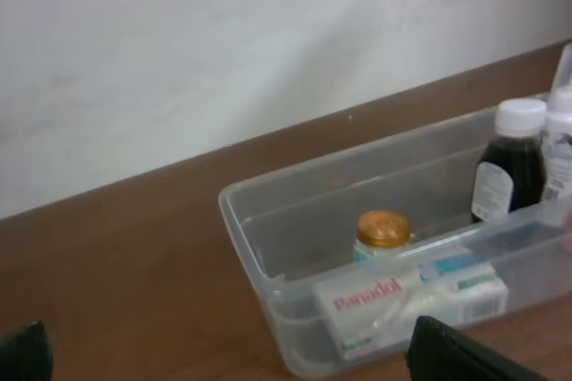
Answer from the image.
how far left right up down to get on the white bottle at pixel x=571, y=125
Give it in cm. Format: JSON Use signs: + is right and down.
Answer: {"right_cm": 25.0, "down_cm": -0.7}
the dark bottle at pixel x=510, y=179 less than 60 cm from the end effector fingertips
Format: JSON
Answer: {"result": true}
The gripper must shift which way to line up with the gold-lidded balm jar at pixel x=383, y=224, left or right? Format: JSON
Answer: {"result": "right"}
How far does the hand have to reach forward to get level with the gold-lidded balm jar at pixel x=383, y=224, in cm? Format: JSON
Answer: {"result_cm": 18.5}
How far should I advance the hand so its fingertips are level with the white bottle at pixel x=571, y=125, in cm? Format: JSON
Answer: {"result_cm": 20.0}
